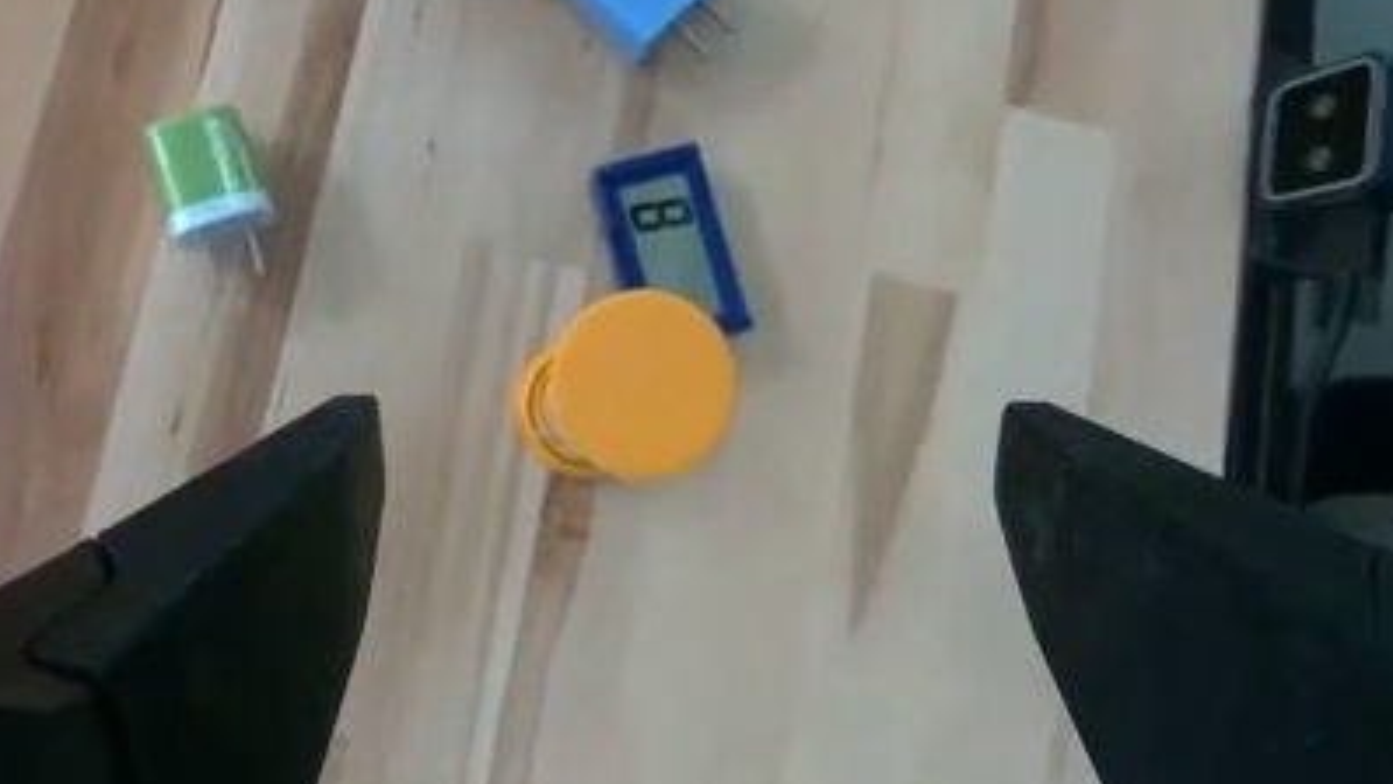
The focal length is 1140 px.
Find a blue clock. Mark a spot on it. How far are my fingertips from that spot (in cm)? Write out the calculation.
Where the fingertips would meet: at (689, 470), depth ≈ 11.0 cm
Blue clock: at (670, 236), depth ≈ 35.9 cm
Forward = object depth - fingertip depth = 35.9 - 11.0 = 24.9 cm
Right of the fingertips ≈ 1.7 cm
Down from the fingertips ≈ -3.0 cm
Total distance = √(forward² + right² + down²) = √(24.9² + 1.7² + (-3.0)²) = 25.1 cm
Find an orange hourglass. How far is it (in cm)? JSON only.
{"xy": [631, 383], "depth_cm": 26.3}
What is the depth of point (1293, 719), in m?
0.068
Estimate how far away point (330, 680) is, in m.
0.092
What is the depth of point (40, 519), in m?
0.330
